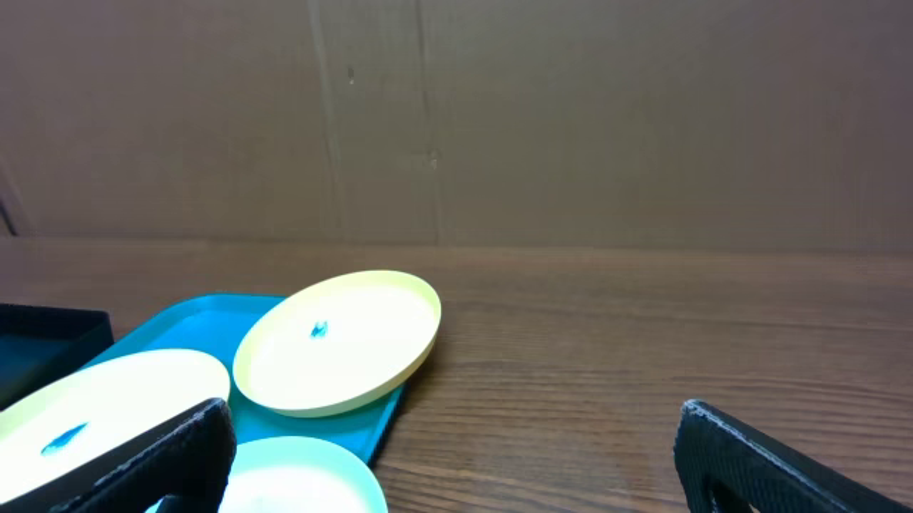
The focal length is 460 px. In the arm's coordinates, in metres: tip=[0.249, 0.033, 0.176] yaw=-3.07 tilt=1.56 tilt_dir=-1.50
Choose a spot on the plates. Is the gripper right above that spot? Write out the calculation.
Plates: pixel (335, 342)
Where the gripper would land: below the picture
Gap right in the picture ≈ -0.123 m
Gap up in the picture ≈ 0.284 m
Picture right, in the arm's axes = (cos(yaw), sin(yaw)) = (cos(-3.07), sin(-3.07)) = (-0.997, -0.072)
Picture up, in the arm's axes = (-sin(yaw), cos(yaw)) = (0.072, -0.997)
Move = gap right × picture right + gap up × picture up = -0.123 × (-0.997, -0.072) + 0.284 × (0.072, -0.997) = (0.143, -0.274) m
New position = tip + move = (0.249, 0.033) + (0.143, -0.274) = (0.392, -0.241) m
Distance to move = √(0.143² + (-0.274)²) = 0.309 m
Lined up (within 0.02 m)? 0.309 ≥ 0.02, so no
